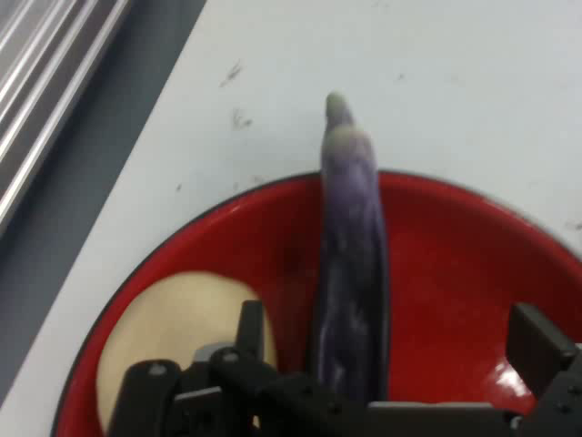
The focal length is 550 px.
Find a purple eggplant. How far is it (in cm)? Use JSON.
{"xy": [350, 336], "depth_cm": 21.2}
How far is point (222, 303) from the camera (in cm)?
21.3
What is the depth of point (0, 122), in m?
0.372
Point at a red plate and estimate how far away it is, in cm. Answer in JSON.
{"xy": [467, 257], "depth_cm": 25.6}
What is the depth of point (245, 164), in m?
0.312
